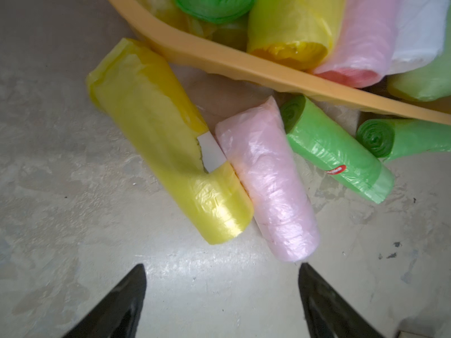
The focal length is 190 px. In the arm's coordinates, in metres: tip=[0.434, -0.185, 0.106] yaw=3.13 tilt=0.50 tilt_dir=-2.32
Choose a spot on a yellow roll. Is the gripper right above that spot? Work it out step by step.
Yellow roll: pixel (167, 146)
Where the gripper would land: (202, 231)
Gap right in the image: about -0.023 m
Gap up in the image: about 0.058 m
Image right, in the arm's axes = (cos(yaw), sin(yaw)) = (cos(3.13), sin(3.13)) = (-1.000, 0.012)
Image up, in the arm's axes = (-sin(yaw), cos(yaw)) = (-0.012, -1.000)
Move = gap right * image right + gap up * image up = -0.023 * (-1.000, 0.012) + 0.058 * (-0.012, -1.000) = (0.022, -0.058) m
Goal = tip + move = (0.434, -0.185) + (0.022, -0.058) = (0.456, -0.243) m
Distance to move = sqrt(0.022^2 + (-0.058)^2) = 0.062 m
Lined up (within 0.02 m)? 0.062 >= 0.02, so no
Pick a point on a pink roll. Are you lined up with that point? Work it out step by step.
Pink roll: pixel (269, 181)
Where the gripper would land: (202, 231)
Gap right in the image: about 0.051 m
Gap up in the image: about 0.032 m
Image right, in the arm's axes = (cos(yaw), sin(yaw)) = (cos(3.13), sin(3.13)) = (-1.000, 0.012)
Image up, in the arm's axes = (-sin(yaw), cos(yaw)) = (-0.012, -1.000)
Move = gap right * image right + gap up * image up = 0.051 * (-1.000, 0.012) + 0.032 * (-0.012, -1.000) = (-0.051, -0.031) m
Goal = tip + move = (0.434, -0.185) + (-0.051, -0.031) = (0.383, -0.216) m
Distance to move = sqrt((-0.051)^2 + (-0.031)^2) = 0.060 m
Lined up (within 0.02 m)? 0.060 >= 0.02, so no
